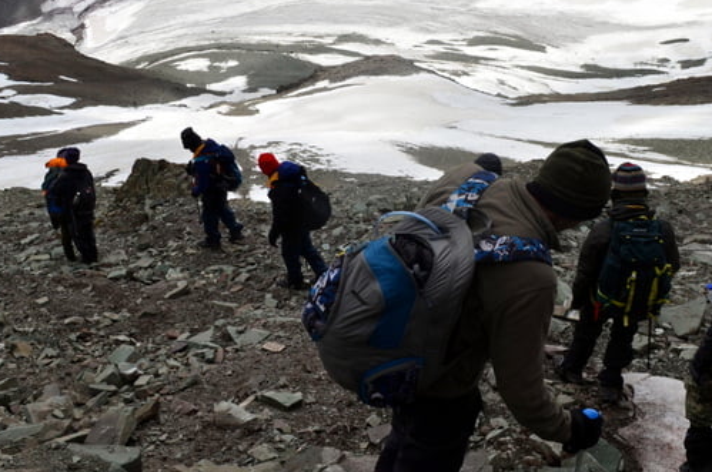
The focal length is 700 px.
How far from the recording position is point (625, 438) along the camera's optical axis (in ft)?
16.2

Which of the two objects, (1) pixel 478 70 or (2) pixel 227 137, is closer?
(2) pixel 227 137

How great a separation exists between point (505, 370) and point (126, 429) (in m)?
3.29

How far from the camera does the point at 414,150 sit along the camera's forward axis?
23.8 m

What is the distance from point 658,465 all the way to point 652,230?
159cm

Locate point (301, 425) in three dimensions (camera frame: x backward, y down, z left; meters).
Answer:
(-5.37, 1.44, 0.41)

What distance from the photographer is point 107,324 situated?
815cm

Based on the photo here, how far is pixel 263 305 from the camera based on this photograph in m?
8.53

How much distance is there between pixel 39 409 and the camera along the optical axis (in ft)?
18.8

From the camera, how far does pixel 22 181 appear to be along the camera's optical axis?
75.0 ft

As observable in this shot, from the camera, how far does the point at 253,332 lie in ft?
24.3

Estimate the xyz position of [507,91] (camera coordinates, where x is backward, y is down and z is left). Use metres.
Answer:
(-53.87, -11.26, -11.81)

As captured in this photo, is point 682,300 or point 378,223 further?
point 682,300

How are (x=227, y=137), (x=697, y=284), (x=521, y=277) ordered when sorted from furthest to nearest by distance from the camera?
(x=227, y=137) > (x=697, y=284) > (x=521, y=277)

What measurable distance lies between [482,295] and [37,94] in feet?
158

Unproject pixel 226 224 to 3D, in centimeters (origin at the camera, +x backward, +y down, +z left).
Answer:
(-1064, -18, 197)

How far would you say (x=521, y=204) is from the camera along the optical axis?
3.02 m

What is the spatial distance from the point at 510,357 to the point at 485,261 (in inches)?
16.2

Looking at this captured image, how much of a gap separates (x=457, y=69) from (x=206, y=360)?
56.5m

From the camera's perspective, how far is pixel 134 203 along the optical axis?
13455 mm

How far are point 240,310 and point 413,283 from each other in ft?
19.3

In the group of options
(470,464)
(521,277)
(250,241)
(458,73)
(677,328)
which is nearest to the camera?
(521,277)

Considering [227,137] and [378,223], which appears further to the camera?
[227,137]
